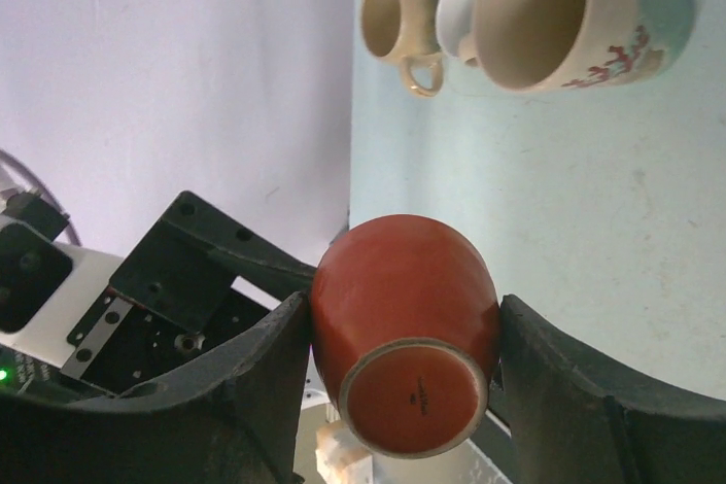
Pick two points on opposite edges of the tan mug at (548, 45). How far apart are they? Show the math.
Real size ≈ 16.1 cm
Opposite edges: (459, 45), (685, 45)
Apparent size = 685 - 459 = 226 px
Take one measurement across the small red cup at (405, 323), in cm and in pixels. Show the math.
Real size ≈ 7.0 cm
Opposite edges: (405, 215), (405, 457)
Apparent size = 457 - 215 = 242 px
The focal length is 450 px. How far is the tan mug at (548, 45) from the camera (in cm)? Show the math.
Depth = focal length × real size / apparent size = 450 × 16.1 / 226 = 32.1 cm
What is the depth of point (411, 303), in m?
0.114
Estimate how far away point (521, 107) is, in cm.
45.0
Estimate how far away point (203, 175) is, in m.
0.717
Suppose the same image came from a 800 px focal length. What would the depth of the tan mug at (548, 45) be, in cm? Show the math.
Depth = focal length × real size / apparent size = 800 × 16.1 / 226 = 57.0 cm
